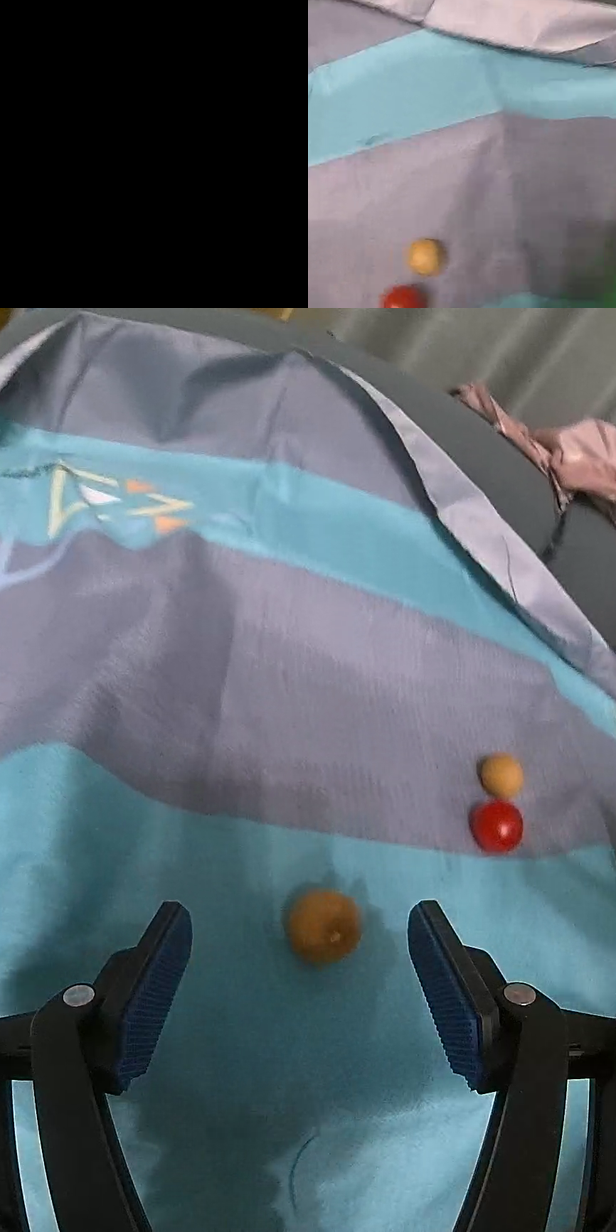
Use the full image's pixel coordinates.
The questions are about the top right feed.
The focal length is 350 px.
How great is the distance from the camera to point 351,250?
10.68 inches

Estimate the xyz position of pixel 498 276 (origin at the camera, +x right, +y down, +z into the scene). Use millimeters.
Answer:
(23, 72, 202)

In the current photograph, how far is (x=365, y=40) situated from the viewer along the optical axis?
48.0cm

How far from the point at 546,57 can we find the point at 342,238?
0.301 metres

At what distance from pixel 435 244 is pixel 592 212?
0.381ft

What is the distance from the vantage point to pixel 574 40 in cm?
38.8

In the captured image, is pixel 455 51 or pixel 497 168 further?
pixel 455 51

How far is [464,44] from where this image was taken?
0.459 metres

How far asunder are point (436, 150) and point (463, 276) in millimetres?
113

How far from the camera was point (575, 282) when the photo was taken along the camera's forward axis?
0.204 metres

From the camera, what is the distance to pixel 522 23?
0.422 meters

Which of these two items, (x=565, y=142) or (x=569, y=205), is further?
(x=565, y=142)

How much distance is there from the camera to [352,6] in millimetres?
456

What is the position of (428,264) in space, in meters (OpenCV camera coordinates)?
(-0.022, 0.076, 0.233)

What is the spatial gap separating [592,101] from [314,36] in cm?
39.1

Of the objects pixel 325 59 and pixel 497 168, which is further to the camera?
pixel 325 59

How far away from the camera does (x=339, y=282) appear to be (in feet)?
0.828

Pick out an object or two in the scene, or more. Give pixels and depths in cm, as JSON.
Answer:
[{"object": "red fruit", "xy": [403, 306], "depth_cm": 20.8}]
